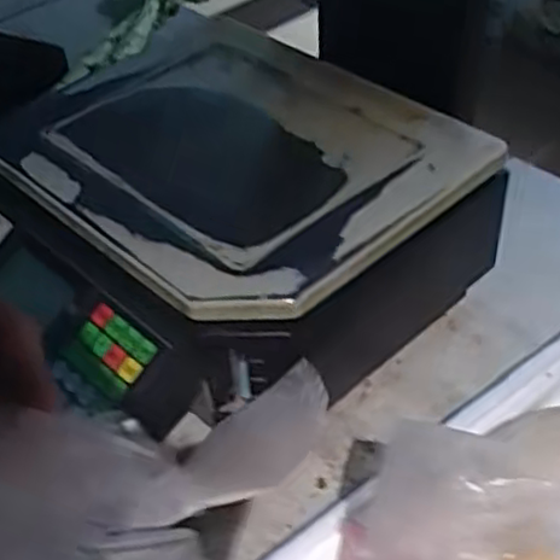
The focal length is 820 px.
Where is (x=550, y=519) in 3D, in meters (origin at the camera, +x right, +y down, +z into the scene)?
(0.157, 0.139, 0.473)

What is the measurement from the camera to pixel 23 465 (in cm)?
36.0

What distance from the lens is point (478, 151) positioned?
2.162 ft

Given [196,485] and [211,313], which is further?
[211,313]

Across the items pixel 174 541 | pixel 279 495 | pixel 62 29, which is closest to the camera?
pixel 174 541

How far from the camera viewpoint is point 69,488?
36.0 centimetres

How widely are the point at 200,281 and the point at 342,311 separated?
10.9 centimetres

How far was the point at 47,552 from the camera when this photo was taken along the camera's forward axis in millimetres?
357

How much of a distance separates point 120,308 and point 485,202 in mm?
315

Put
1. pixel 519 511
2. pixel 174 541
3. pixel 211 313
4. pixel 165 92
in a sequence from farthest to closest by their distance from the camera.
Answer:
pixel 165 92, pixel 211 313, pixel 519 511, pixel 174 541

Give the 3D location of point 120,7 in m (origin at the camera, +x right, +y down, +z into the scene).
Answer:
(-0.217, -0.369, 1.131)

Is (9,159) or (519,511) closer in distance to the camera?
(519,511)

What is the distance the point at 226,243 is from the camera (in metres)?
0.588

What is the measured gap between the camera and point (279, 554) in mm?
538

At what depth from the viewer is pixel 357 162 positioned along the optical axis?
2.139ft

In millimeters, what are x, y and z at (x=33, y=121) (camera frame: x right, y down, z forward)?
(-204, -131, 682)

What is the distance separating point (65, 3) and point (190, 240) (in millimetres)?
693

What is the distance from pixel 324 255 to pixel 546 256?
0.292 meters

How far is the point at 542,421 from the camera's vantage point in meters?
0.583

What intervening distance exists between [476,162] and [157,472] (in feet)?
1.270

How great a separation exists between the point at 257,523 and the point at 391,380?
173 millimetres

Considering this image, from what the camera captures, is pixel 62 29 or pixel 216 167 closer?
pixel 216 167

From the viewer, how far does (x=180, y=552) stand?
1.254 feet
